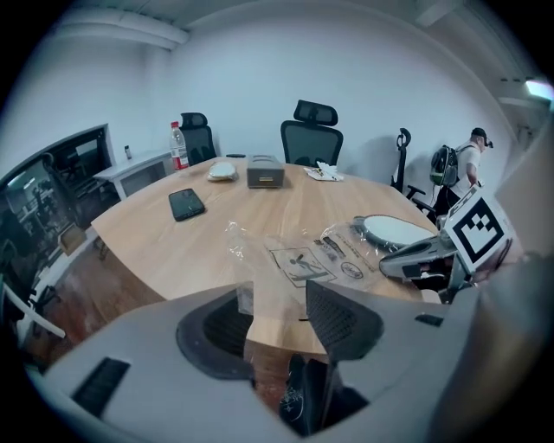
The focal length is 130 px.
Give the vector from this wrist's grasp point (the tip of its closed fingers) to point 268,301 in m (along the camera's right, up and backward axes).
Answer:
(-0.021, -0.052, -0.042)

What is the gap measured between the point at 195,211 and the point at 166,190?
9.22 inches

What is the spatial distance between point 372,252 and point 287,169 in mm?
552

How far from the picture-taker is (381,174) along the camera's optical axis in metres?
1.293

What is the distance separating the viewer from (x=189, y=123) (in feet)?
3.335

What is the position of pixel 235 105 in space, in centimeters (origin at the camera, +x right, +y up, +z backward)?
(-51.3, 134.9, -120.8)

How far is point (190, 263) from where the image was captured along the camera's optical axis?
0.180 metres

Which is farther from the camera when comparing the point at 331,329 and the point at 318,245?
the point at 318,245

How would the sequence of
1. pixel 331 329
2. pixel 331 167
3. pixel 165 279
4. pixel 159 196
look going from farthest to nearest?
pixel 331 167
pixel 159 196
pixel 165 279
pixel 331 329

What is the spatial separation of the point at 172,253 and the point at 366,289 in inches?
12.54

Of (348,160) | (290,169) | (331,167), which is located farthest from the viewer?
(348,160)

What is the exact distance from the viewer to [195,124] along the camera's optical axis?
1083 millimetres

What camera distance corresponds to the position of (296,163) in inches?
37.92

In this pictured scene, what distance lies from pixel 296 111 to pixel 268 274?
1.059 meters

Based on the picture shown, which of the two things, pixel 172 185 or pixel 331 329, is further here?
pixel 172 185

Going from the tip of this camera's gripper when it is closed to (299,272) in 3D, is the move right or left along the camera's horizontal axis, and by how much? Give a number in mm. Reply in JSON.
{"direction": "right", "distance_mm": 23}

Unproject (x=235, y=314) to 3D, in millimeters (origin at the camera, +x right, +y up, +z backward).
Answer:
(-32, -71, -83)

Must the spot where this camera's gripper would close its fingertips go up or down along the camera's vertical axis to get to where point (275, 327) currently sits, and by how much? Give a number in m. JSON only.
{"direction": "down", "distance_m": 0.073}

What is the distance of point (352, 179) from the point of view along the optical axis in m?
0.637

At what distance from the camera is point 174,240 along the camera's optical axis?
0.692ft

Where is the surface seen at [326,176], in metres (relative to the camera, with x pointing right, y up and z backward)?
(0.213, 0.193, -0.546)

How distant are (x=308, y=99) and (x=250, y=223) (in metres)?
1.529

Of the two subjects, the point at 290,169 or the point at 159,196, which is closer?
the point at 159,196

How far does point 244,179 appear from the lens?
47.9 centimetres

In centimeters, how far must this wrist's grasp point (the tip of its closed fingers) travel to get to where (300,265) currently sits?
8.4

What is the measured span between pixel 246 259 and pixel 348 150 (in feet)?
5.222

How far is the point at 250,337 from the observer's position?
0.380 feet
